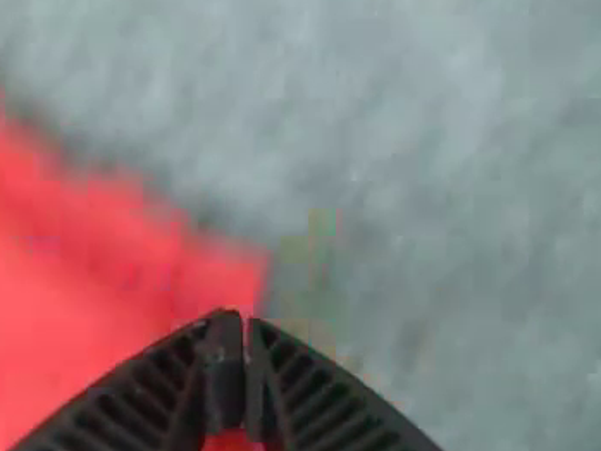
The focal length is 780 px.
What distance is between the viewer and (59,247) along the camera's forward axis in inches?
6.39

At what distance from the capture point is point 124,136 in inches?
6.42

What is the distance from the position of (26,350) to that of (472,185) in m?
0.104

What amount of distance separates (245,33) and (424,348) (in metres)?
0.083

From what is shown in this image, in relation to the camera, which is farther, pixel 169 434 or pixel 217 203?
pixel 217 203

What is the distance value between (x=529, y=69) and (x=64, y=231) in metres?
0.109

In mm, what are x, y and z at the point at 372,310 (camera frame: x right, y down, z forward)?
(17, 20, 181)

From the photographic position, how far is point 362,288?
17.9 centimetres

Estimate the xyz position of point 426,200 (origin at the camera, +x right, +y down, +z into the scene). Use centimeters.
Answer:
(2.9, -0.6, 17.9)

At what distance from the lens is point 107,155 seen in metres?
0.163

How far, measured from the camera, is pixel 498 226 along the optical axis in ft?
0.603

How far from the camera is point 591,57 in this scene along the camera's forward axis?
0.181 m

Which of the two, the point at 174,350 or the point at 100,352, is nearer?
the point at 174,350

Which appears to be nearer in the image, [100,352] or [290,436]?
[290,436]

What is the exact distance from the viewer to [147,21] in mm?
160

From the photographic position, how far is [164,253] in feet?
0.527

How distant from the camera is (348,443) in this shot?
0.104 m

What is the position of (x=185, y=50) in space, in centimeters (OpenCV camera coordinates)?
(-2.4, -3.7, 16.3)

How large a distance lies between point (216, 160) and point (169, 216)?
1.6 centimetres

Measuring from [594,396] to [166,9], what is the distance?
137 millimetres

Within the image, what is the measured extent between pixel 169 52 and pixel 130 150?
2.2 cm
